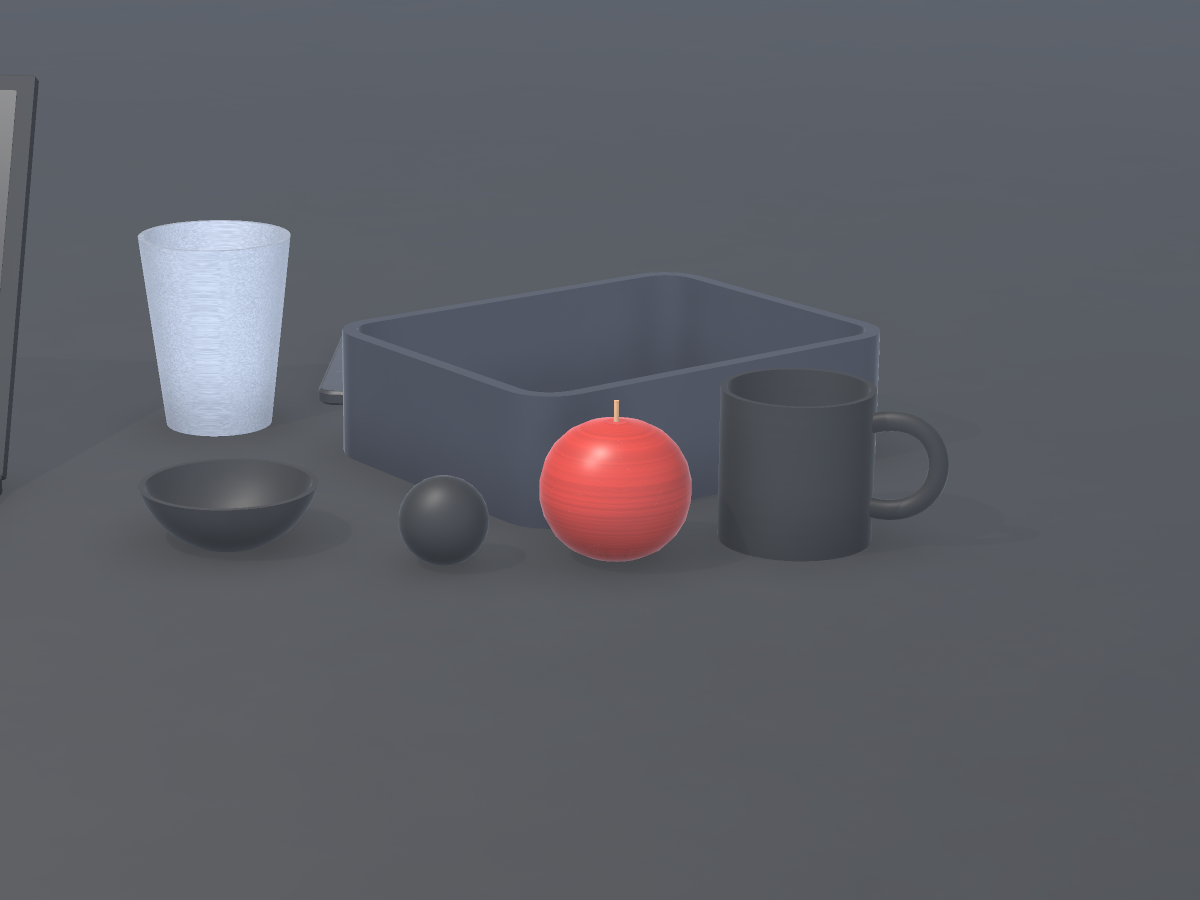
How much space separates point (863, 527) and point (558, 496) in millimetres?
153

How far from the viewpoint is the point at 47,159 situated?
2.356 metres

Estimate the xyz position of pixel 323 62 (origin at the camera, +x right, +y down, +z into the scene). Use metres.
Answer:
(-0.274, -0.384, 2.870)

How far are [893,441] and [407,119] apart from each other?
106.8 centimetres

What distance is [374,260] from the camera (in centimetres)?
200.6

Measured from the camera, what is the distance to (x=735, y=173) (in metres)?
2.329

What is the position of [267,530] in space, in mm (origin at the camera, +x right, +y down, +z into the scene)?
(-157, 38, 1373)

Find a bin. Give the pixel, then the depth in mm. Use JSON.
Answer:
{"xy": [568, 350], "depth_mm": 1639}

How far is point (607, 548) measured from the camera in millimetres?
1355

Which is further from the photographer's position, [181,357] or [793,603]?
[181,357]

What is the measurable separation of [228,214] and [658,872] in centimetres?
119.6

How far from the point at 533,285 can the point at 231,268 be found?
1.386 feet

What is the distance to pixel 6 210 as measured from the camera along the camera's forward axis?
58.82 inches

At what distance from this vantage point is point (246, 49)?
116.09 inches

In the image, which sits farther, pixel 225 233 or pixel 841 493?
pixel 225 233

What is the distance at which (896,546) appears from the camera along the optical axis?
1405mm

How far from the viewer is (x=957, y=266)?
2007 millimetres

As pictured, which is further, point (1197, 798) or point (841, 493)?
point (841, 493)
